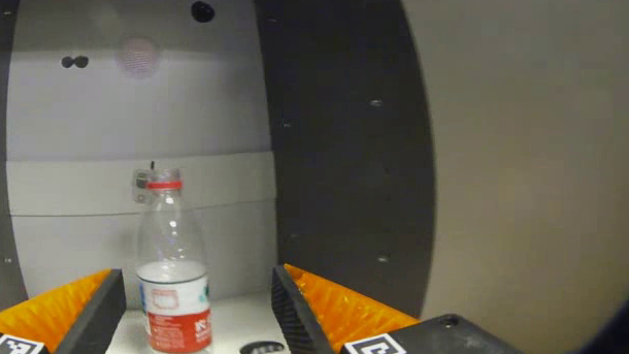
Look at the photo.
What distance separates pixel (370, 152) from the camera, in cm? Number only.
31.2

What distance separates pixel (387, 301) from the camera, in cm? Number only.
30.8

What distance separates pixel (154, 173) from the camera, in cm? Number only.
25.6

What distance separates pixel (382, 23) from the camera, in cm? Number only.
26.1

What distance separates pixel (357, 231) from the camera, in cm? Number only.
34.2

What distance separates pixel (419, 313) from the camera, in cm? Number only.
26.4

